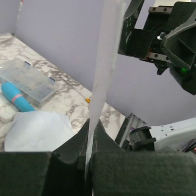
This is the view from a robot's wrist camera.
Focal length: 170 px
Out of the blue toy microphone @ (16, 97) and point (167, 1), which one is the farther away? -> The blue toy microphone @ (16, 97).
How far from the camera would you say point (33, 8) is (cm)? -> About 84.5 centimeters.
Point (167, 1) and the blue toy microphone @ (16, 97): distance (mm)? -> About 480 millimeters.
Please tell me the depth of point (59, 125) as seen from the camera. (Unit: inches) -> About 21.7 inches.
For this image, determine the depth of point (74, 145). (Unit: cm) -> About 8.8 centimeters.
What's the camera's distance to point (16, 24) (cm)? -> About 91.4 centimeters.
